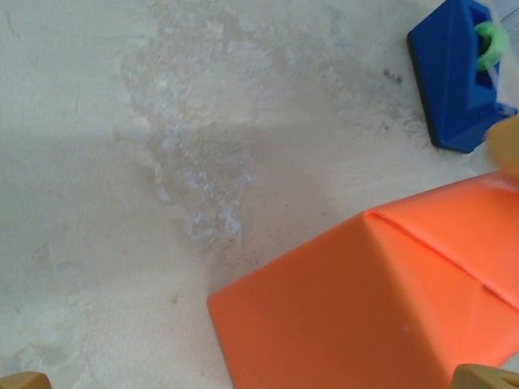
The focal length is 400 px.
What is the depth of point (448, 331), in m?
0.130
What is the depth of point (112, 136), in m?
0.260
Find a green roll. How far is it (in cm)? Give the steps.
Location: (497, 41)
Edge pixels: (490, 22), (493, 65)
Size in the image = √((493 − 490)² + (65 − 22)²) = 43 px
Actual size ≈ 4.4 cm
Distance = focal length × actual size / size in the image = 400 × 4.4 / 43 = 40.9 cm
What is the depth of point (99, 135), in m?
0.256
